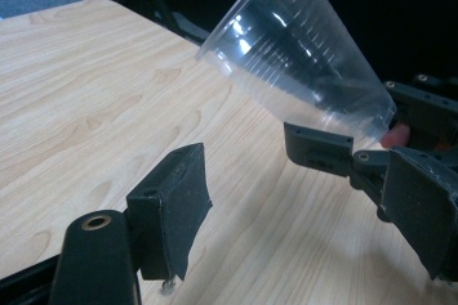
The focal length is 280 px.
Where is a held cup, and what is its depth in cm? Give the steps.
Pixel: (299, 63)
Edges: (276, 115), (342, 24)
Span in pixels = sqrt((342 - 276)**2 + (115 - 24)**2) = 112 px
Actual span ~ 5.3 cm
Depth = focal length * actual span / span in pixels = 280 * 5.3 / 112 = 13.2 cm
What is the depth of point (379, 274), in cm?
22.9
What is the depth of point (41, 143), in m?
0.229
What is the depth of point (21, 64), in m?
0.280
